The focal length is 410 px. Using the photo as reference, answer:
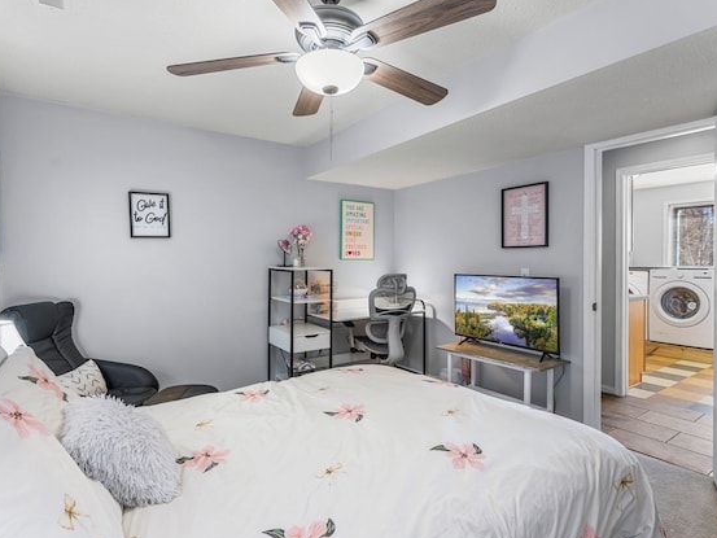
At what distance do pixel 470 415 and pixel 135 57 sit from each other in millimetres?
2483

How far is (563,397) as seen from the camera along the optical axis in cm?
315

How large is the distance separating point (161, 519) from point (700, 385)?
196 inches

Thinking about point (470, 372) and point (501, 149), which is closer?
point (501, 149)

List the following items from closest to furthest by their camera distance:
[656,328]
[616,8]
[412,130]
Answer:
[616,8] → [412,130] → [656,328]

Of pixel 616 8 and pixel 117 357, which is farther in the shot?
pixel 117 357

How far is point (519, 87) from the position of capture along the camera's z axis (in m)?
2.07

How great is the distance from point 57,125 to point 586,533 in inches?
147

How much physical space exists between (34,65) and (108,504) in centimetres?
247

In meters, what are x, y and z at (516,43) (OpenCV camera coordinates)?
(0.80, -1.13, 2.07)

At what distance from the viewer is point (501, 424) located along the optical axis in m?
1.63

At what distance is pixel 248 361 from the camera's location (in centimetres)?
372

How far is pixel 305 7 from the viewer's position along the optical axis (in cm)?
136

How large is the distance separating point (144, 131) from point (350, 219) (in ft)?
6.65

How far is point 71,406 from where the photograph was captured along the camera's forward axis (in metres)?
1.32

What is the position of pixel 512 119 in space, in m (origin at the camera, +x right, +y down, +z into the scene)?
(0.90, -0.87, 2.39)

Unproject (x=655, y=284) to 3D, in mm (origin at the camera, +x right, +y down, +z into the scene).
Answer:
(4090, 215, 5648)

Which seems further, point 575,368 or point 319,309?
point 319,309

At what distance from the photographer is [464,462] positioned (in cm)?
136

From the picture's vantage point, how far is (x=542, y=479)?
4.17ft

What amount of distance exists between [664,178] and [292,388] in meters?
5.92

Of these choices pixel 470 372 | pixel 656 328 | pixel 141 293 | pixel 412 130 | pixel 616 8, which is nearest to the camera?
pixel 616 8

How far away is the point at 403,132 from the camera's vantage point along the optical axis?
110 inches
